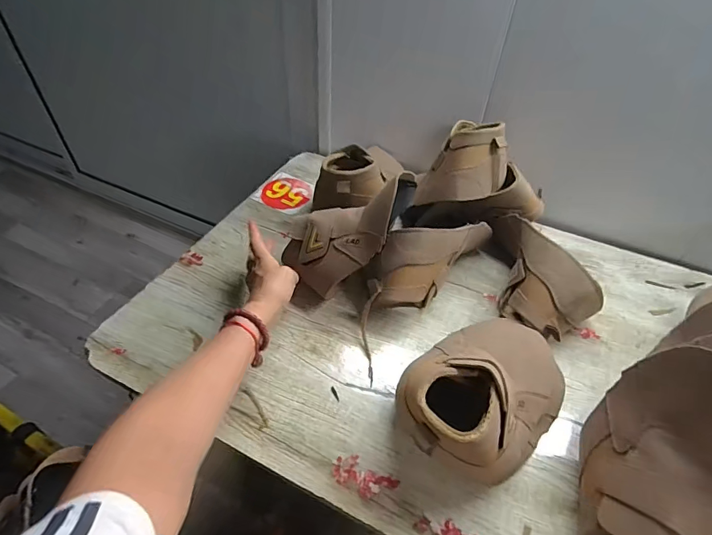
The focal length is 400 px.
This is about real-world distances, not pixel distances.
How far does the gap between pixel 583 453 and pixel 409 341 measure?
0.797 feet

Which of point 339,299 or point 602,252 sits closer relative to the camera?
point 339,299

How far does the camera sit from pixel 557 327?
54.1 cm

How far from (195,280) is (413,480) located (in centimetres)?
42.1

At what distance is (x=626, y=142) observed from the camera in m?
0.714

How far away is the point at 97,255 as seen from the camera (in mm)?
1555

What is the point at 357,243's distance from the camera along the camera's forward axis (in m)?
0.554

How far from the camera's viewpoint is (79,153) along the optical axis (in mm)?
1685

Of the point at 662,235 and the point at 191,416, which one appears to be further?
the point at 662,235

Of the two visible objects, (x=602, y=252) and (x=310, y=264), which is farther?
(x=602, y=252)

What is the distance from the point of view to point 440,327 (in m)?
0.602

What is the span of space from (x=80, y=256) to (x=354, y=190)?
4.455 feet

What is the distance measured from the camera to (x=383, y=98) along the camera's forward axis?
0.824 m

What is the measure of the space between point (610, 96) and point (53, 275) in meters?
1.736

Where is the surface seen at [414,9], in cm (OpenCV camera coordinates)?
(10.8, -47.2, 74.1)

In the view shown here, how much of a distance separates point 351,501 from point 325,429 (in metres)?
0.083

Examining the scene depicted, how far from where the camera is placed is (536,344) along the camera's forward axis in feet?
1.723

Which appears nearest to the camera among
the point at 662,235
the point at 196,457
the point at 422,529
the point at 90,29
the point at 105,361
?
the point at 196,457

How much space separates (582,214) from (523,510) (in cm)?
57.0

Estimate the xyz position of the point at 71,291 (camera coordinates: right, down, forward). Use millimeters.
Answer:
(-1019, 87, 1450)

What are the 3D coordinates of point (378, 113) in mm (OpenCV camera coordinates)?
(47, -318, 838)

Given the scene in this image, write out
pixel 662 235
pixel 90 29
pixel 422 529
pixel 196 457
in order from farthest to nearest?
pixel 90 29
pixel 662 235
pixel 422 529
pixel 196 457

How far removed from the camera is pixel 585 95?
0.713m
